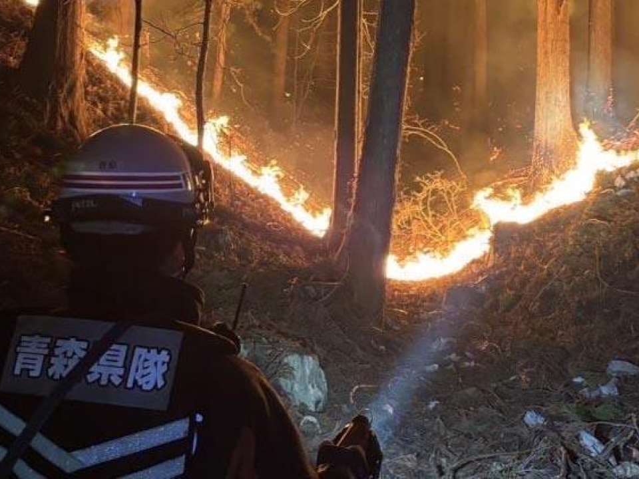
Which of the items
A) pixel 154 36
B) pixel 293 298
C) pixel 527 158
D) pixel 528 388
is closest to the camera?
pixel 528 388

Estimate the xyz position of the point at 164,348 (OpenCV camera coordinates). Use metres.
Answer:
(-0.41, 0.29, 2.05)

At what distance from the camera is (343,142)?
12338 millimetres

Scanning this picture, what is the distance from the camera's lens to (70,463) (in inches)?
77.9

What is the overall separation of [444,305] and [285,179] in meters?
6.41

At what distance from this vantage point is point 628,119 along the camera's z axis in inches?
825

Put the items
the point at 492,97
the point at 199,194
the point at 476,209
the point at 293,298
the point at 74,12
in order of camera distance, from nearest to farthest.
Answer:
the point at 199,194 → the point at 293,298 → the point at 74,12 → the point at 476,209 → the point at 492,97

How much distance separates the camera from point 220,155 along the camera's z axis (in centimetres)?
1499

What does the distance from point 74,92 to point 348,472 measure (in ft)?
33.8

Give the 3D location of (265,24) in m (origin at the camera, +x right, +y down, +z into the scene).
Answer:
(-2.16, -8.69, 31.63)

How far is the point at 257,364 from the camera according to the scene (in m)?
7.40

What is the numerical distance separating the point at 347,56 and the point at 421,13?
78.2 ft

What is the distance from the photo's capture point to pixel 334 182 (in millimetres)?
12238

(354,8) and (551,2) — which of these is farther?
(551,2)

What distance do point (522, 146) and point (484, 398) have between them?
1646 cm

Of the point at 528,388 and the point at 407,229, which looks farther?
the point at 407,229

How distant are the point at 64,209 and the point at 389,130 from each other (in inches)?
307

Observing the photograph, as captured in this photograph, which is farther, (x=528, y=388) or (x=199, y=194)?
(x=528, y=388)

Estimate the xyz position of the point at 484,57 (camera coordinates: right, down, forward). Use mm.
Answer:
(5983, -6621, 28815)

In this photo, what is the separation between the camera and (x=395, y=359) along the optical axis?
8815 millimetres

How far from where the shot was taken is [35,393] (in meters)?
2.05

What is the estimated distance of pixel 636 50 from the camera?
27.4 meters

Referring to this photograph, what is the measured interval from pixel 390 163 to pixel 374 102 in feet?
2.66
